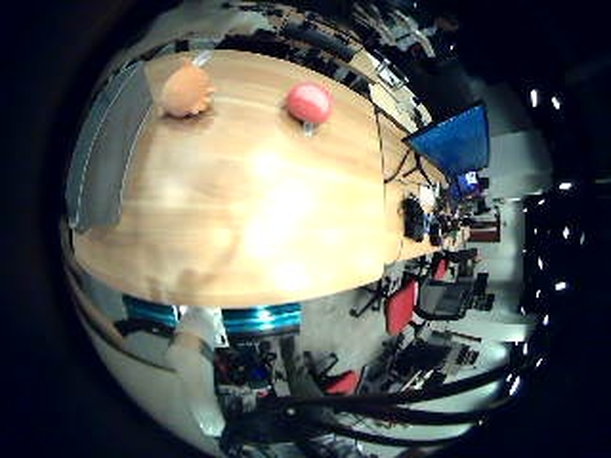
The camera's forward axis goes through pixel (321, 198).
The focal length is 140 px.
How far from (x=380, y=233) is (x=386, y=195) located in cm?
19.6

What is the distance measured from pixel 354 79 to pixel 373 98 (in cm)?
83.0

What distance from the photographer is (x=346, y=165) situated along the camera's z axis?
419 mm

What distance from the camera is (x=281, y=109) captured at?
333mm

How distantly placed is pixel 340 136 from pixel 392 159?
1.179ft

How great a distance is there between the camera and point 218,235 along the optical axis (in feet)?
0.804

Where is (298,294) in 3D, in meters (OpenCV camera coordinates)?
(-0.047, 0.205, 0.309)

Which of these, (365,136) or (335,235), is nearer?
(335,235)

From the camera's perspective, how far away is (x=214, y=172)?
0.250 m

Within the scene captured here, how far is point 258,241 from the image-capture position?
0.282 metres

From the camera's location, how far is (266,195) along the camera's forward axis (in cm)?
29.9

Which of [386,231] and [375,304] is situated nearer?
[386,231]

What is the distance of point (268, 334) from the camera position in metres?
0.314

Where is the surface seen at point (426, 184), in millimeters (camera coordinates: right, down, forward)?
(756, -172, 840)

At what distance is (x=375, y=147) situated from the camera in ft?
1.648

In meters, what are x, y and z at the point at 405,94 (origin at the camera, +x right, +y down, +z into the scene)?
(0.760, -0.995, 0.898)

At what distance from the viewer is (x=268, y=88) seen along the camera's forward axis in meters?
0.318

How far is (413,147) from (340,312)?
1502 mm

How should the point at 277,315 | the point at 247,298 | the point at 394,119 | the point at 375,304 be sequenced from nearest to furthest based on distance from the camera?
the point at 247,298 → the point at 277,315 → the point at 394,119 → the point at 375,304

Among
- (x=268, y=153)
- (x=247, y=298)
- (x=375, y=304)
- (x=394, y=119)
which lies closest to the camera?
(x=247, y=298)

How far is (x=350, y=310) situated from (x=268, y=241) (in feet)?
4.885

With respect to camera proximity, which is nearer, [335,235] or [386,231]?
[335,235]

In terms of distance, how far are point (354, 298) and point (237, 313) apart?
137.6 cm
